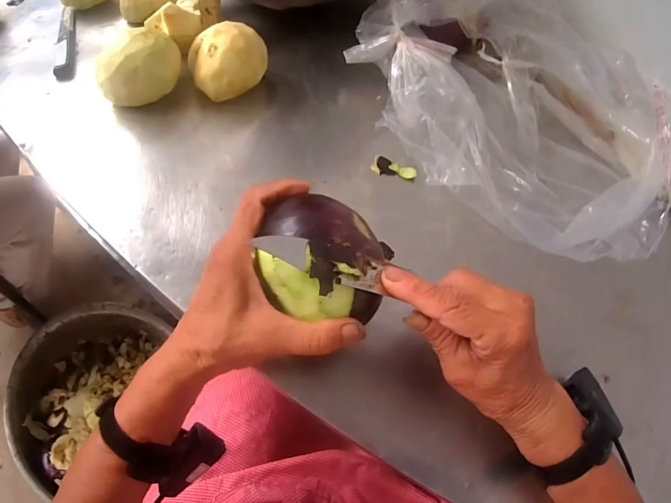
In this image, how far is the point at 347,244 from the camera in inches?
9.65

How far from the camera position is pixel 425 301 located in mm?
236

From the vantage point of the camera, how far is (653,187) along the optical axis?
0.408m

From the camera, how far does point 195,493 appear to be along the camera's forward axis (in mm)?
379

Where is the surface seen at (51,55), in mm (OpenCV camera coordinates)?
(-394, -274, 430)

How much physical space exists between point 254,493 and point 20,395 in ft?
2.661

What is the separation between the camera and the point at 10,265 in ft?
2.467

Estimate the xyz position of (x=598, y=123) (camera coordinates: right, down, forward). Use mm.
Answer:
(393, -187, 505)

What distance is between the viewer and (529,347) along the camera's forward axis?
0.227m

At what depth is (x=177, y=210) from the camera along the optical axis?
34.4cm

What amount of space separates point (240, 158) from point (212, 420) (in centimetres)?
30.1

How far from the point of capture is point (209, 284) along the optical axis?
0.250 meters

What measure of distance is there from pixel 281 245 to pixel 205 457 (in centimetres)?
20.7

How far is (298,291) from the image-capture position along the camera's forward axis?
24.2cm

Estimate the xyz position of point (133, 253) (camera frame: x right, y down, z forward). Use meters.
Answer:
(-0.168, 0.003, 0.319)

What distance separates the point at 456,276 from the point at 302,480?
329 millimetres
